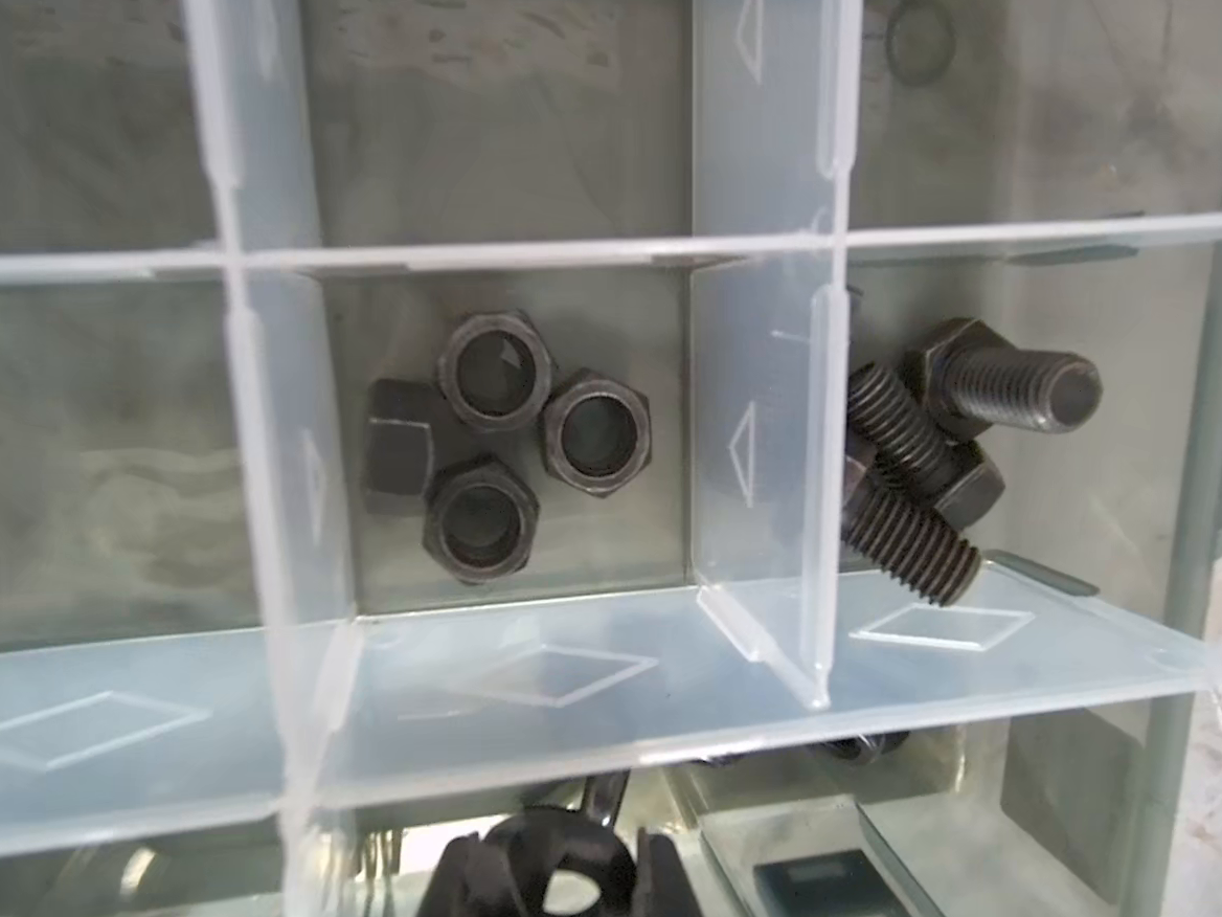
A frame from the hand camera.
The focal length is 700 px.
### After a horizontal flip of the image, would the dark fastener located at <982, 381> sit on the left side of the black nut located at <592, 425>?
Yes

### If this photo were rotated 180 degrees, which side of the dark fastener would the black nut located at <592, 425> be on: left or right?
Right

